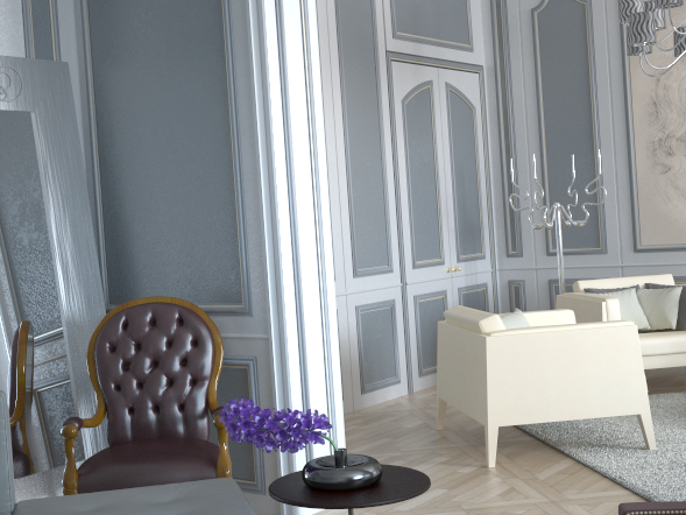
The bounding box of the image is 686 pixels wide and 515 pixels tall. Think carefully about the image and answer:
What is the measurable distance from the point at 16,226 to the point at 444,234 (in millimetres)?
3424

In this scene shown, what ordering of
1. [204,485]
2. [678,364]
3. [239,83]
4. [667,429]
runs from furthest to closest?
[678,364], [667,429], [239,83], [204,485]

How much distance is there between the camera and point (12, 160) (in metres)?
3.87

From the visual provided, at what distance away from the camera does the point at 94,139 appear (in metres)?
4.23

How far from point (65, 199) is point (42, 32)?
70 centimetres

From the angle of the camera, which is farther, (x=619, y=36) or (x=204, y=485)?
(x=619, y=36)

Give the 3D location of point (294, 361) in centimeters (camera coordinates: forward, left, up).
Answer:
(375, 18, -38)

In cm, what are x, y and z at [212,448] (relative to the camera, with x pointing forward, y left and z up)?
(354, 45, -66)

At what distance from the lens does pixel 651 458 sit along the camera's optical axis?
14.2 ft

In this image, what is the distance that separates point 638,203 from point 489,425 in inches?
111

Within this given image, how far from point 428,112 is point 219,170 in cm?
299

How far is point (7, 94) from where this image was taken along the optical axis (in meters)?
3.88

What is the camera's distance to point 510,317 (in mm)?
4999

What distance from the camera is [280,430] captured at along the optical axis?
8.69 ft

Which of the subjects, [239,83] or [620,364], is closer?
[239,83]

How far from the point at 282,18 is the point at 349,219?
87.4 inches

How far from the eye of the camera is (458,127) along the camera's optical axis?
690 cm

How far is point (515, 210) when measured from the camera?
6.60m

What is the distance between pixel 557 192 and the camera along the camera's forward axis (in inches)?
275

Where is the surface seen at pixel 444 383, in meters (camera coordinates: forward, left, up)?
(5.04, -0.49, -0.61)

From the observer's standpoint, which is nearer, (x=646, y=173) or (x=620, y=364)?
(x=620, y=364)

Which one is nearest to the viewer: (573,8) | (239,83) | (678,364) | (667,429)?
(239,83)

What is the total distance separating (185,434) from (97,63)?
1.59 meters
